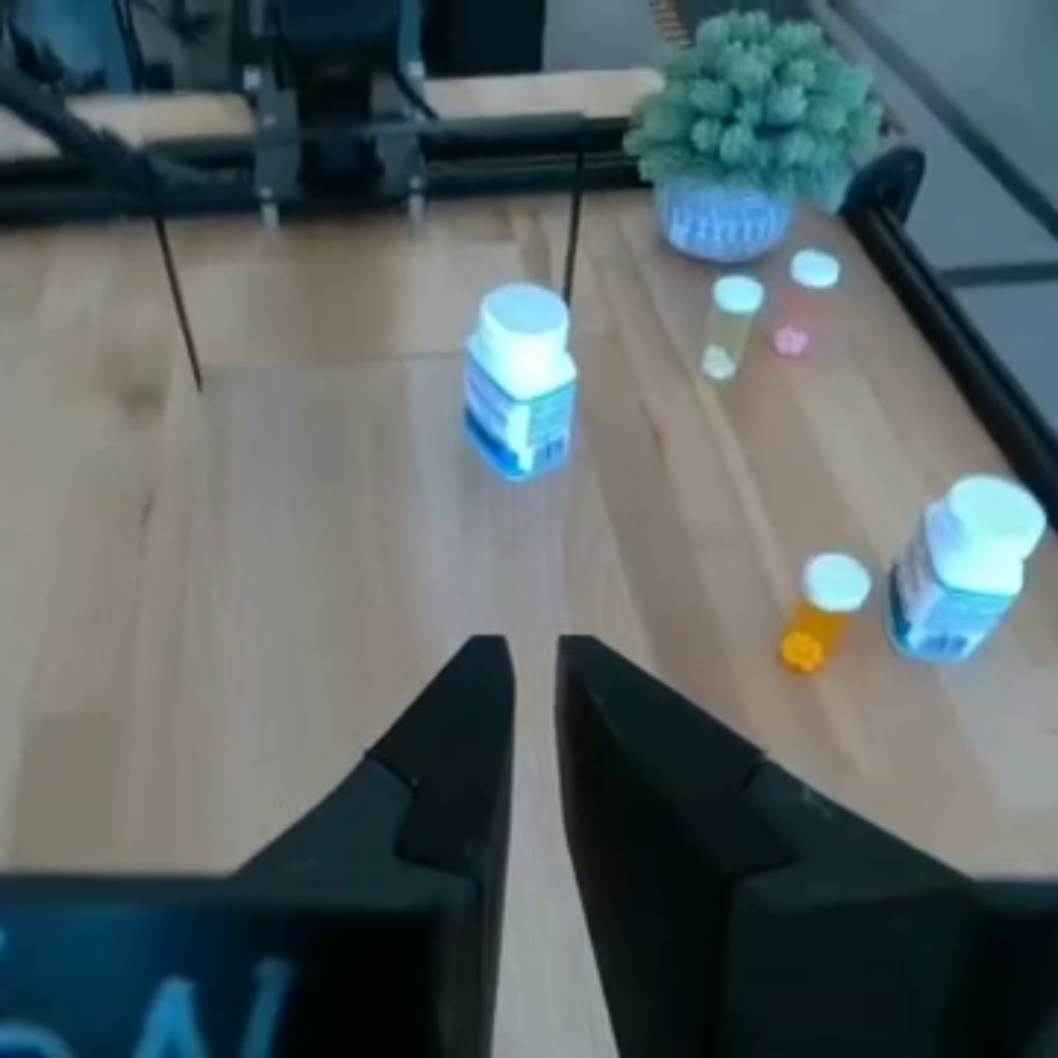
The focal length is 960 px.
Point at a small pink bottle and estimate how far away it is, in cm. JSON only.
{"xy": [812, 265], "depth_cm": 55.8}
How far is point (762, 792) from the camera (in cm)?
7.0
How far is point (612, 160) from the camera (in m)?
0.728
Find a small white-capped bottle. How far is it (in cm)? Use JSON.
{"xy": [518, 365], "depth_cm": 42.0}
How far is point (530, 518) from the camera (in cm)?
45.5
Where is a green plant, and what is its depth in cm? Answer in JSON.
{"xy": [762, 119], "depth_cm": 57.3}
